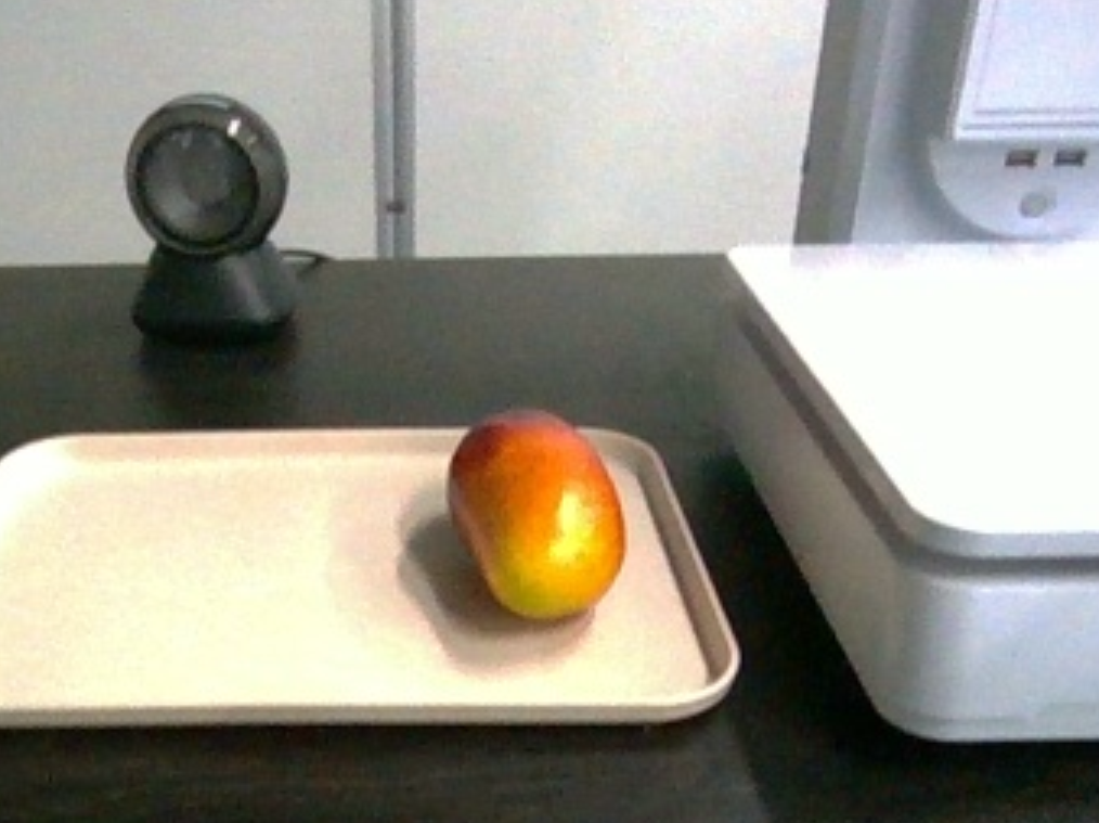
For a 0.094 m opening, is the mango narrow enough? yes
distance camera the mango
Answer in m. ~0.474 m
